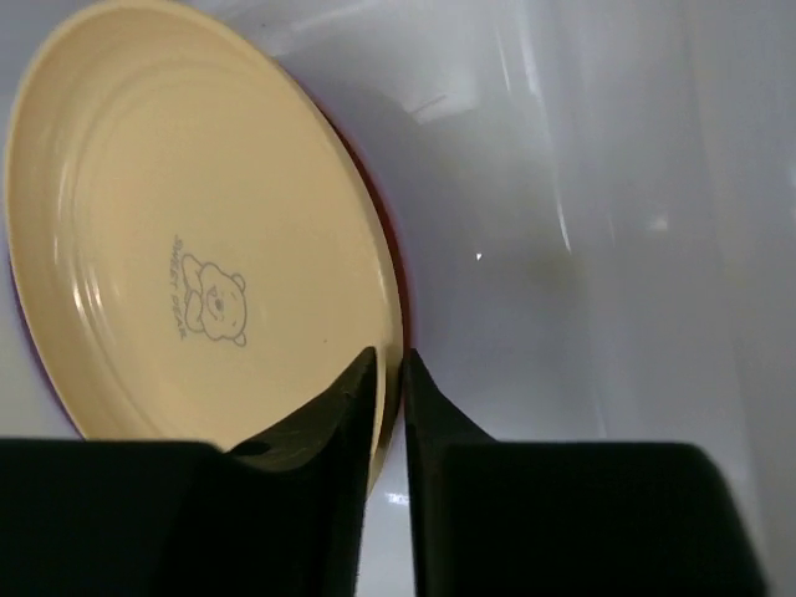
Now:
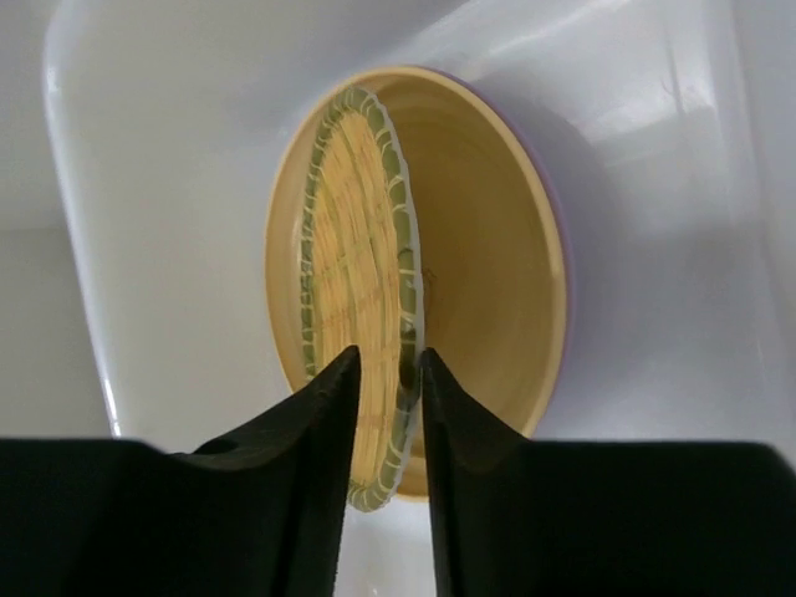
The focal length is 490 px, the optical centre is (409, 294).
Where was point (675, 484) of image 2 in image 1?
on the gripper
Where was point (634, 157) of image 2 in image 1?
[465, 150]
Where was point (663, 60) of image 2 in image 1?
[486, 46]
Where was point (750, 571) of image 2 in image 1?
on the gripper
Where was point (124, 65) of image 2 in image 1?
out of view
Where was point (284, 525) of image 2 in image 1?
on the gripper
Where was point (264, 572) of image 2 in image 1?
on the gripper
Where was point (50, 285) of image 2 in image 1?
out of view
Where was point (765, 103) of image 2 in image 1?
[585, 98]
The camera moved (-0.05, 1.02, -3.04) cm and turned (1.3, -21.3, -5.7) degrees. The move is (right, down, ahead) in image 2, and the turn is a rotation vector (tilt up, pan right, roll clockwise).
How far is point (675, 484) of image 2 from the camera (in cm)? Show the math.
In image 1: it moves with the camera, so can't triangulate
Depth by eye ≈ 3.2 cm
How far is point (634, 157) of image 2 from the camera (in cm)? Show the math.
In image 1: (465, 150)
Lens distortion: small
Without the rotation = (465, 150) rotated by (-1.3, 21.3, 5.7) degrees = (682, 161)
Disparity in x = 682 - 634 = 48 px
Pixels from centre = 682 - 409 = 273 px
Depth = (focal length · move right - pixels from centre · move ahead) / disparity = (490 · (-0.05) - 273 · (-3.04)) / 48 = (-24.5 - (-829.92)) / 48 = 805.42 / 48 = 16.8 cm
